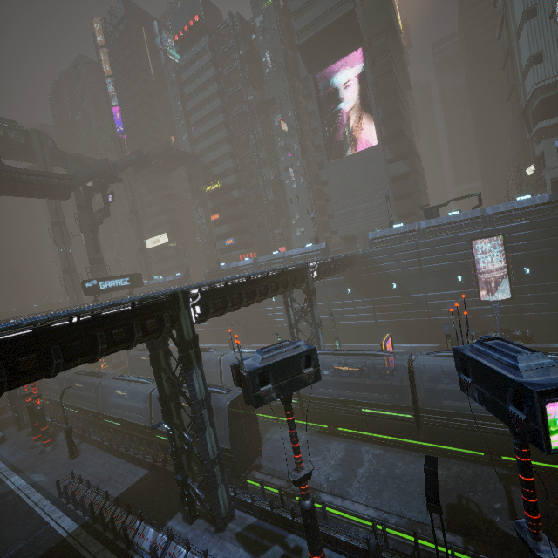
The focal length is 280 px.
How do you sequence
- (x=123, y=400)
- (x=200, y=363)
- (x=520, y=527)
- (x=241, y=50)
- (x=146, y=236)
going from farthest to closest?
(x=146, y=236), (x=241, y=50), (x=123, y=400), (x=200, y=363), (x=520, y=527)

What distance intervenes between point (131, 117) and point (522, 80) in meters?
79.6

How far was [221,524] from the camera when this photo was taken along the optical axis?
537 inches

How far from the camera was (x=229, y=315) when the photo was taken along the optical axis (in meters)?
48.6

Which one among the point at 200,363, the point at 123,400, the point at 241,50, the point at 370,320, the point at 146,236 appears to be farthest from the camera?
the point at 146,236

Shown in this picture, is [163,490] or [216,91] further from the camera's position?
[216,91]

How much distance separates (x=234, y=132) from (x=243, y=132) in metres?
2.22

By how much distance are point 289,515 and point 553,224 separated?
31.7 meters

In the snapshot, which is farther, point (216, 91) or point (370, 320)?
point (216, 91)

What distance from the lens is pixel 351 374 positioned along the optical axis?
2094 cm

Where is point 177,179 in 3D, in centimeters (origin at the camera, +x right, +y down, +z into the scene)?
(-2753, -2706, 7562)

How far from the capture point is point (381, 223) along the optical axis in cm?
4362

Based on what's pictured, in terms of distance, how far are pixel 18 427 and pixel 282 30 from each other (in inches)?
2787

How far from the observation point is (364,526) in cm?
1356

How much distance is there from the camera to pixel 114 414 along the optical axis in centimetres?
2539

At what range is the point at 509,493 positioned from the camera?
46.1 ft

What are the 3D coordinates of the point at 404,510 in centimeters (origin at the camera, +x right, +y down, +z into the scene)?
(636, 1177, 1419)

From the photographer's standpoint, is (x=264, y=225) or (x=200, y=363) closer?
(x=200, y=363)

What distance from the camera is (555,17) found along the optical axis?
36.5 metres

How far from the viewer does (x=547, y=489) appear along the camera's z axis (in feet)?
45.4

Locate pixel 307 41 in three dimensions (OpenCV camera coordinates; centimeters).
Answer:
(434, -3638, 4272)

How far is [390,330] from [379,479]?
67.5 feet

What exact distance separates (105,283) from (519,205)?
155ft
